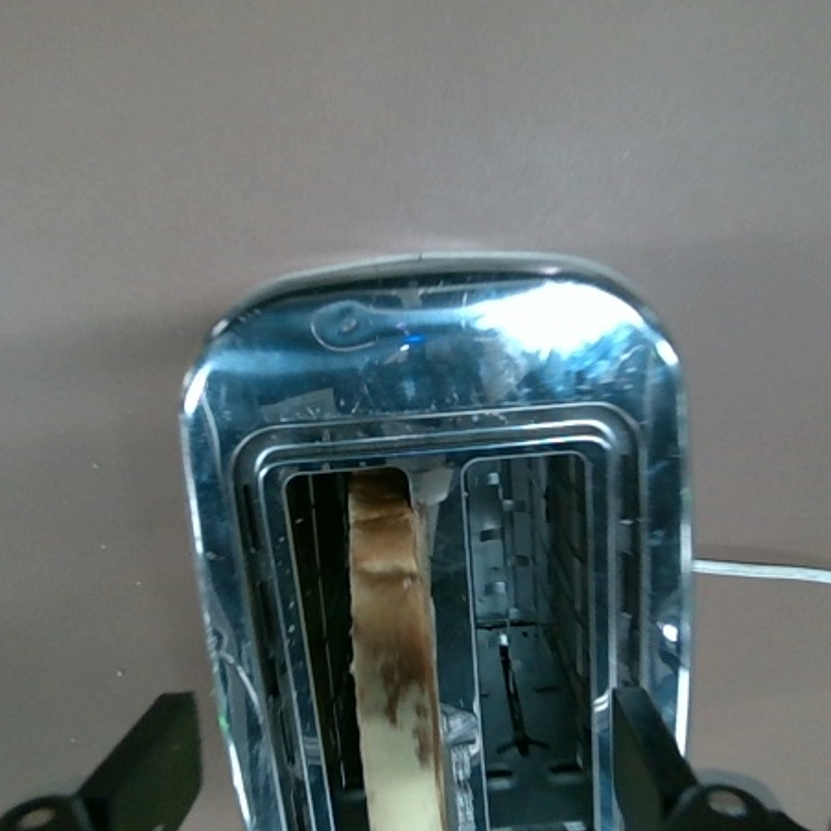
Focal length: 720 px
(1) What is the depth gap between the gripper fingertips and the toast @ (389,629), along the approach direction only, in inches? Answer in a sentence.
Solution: Depth-wise, along the approach, the toast @ (389,629) lies in front of the fingers by 0.4 in.
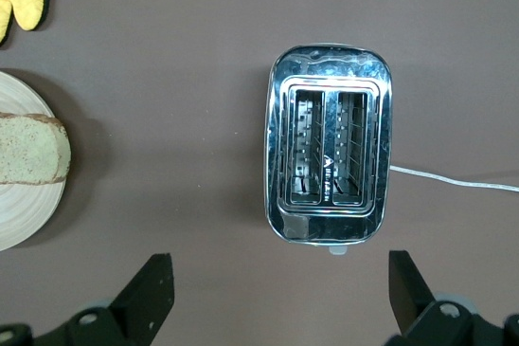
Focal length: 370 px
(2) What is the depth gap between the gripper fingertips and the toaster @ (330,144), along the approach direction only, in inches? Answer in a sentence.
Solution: Depth-wise, along the approach, the toaster @ (330,144) lies in front of the fingers by 11.3 in.
